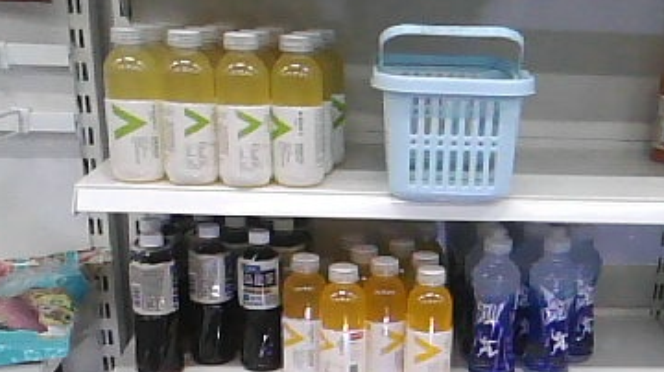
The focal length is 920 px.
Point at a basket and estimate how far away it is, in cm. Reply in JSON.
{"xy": [452, 105], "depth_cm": 110.4}
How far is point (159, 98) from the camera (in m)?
1.135
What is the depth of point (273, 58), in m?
1.166
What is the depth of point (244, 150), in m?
1.145
